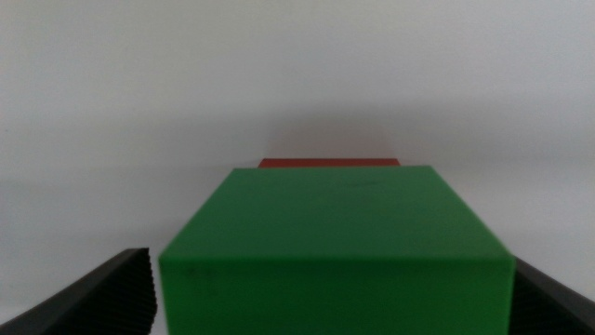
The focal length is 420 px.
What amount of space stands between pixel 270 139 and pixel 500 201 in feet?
0.301

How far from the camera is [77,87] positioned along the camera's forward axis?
0.158 m

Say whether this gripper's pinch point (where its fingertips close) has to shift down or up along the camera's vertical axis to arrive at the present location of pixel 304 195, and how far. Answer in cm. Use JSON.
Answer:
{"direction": "up", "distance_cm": 2.5}

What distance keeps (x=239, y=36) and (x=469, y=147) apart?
9.5 cm

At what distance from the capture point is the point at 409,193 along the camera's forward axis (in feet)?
0.378

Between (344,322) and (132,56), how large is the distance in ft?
0.406

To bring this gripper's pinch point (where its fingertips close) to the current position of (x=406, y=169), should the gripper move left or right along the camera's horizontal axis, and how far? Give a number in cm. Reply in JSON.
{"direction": "right", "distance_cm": 3.0}

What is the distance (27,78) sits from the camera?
0.158 metres

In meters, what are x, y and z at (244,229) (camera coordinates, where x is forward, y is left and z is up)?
(0.088, 0.010, -0.012)

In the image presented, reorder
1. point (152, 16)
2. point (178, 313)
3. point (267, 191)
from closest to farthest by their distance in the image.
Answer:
1. point (178, 313)
2. point (267, 191)
3. point (152, 16)

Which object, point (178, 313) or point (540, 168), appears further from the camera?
point (540, 168)

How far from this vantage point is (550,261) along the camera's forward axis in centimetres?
16.7

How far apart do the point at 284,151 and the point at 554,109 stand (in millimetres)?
100

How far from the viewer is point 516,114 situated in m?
0.155

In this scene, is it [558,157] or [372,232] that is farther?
[558,157]

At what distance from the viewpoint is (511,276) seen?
0.316ft

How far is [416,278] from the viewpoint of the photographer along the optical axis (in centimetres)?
7.9

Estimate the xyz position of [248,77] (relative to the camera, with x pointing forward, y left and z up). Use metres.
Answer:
(0.155, 0.016, 0.034)

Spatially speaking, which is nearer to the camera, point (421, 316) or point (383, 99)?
point (421, 316)

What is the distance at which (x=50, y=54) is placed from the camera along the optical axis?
0.155 metres

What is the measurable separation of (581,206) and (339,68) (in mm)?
107

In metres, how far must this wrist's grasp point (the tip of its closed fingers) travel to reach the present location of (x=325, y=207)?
0.030

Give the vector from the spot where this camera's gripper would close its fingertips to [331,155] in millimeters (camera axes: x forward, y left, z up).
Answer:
(41, -8, 37)

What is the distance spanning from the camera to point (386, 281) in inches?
3.06

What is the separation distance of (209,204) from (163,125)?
69 mm

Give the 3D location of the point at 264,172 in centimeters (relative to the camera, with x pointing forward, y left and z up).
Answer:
(12.9, 0.8, -0.1)

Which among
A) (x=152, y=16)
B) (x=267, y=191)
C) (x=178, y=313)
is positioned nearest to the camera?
(x=178, y=313)
